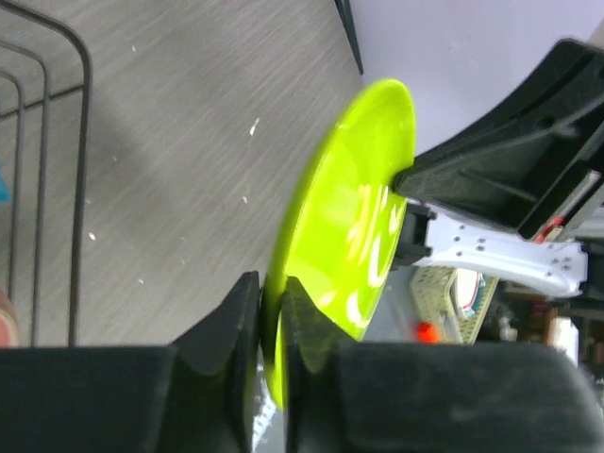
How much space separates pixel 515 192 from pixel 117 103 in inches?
12.41

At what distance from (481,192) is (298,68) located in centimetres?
38.4

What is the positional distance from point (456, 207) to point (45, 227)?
294mm

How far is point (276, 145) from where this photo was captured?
1.702ft

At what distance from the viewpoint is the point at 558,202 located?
0.23 m

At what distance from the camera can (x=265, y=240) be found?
1.656 feet

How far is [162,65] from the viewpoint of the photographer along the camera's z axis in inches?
15.10

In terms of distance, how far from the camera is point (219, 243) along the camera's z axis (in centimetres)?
44.4

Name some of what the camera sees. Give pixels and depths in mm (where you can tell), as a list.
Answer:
- rack (77, 189)
- plate (346, 217): 207 mm

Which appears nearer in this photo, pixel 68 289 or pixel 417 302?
pixel 68 289

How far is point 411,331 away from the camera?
863mm

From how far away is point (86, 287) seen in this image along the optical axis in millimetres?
326

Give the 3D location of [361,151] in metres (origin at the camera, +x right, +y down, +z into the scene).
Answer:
(0.028, -0.035, 0.195)

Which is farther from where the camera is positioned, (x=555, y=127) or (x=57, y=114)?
(x=57, y=114)

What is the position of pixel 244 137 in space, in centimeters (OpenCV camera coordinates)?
(-6.8, -10.4, 47.5)

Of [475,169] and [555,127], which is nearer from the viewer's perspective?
[555,127]

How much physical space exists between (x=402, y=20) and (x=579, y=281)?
456mm

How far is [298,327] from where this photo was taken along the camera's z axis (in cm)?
9.0
